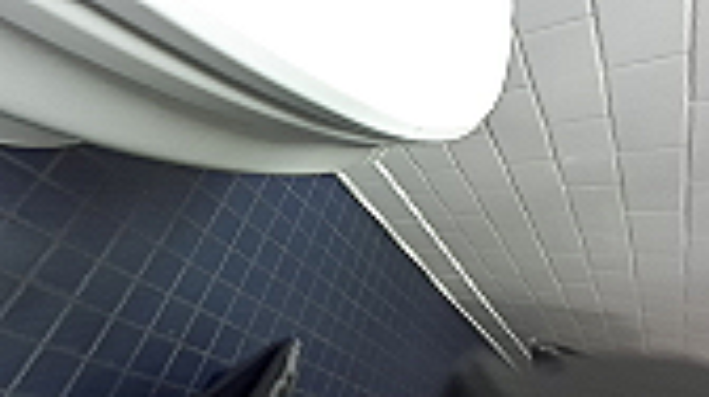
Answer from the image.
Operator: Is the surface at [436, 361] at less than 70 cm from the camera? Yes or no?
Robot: no
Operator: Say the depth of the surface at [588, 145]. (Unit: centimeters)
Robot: 53.2 cm
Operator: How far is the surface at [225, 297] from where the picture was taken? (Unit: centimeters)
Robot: 60.8 cm
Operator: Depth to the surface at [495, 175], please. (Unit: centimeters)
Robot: 65.7 cm
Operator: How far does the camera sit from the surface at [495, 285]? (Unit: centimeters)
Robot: 105.9 cm
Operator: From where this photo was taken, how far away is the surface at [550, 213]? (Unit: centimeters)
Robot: 69.9 cm
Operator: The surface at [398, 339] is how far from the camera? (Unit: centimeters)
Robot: 100.1 cm
